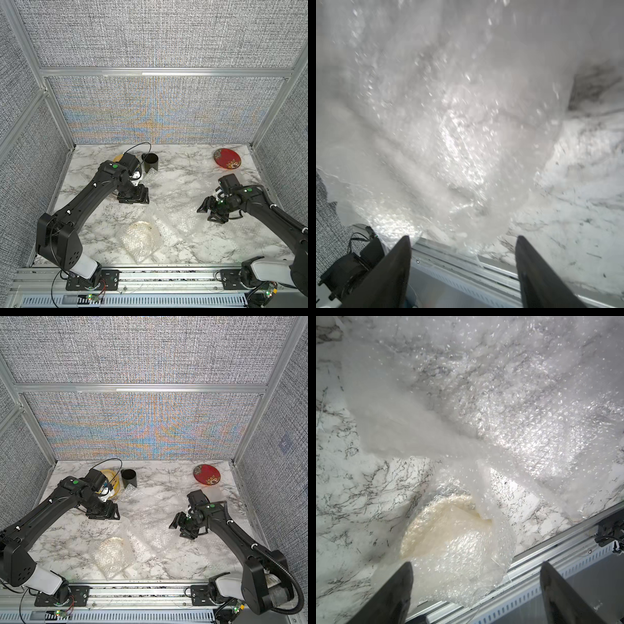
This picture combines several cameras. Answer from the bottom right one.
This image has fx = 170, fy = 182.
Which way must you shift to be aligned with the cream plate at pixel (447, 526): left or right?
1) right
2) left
2) left
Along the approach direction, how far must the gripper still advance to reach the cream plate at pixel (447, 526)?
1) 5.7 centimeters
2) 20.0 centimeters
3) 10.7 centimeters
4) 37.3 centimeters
3) 10.7 centimeters
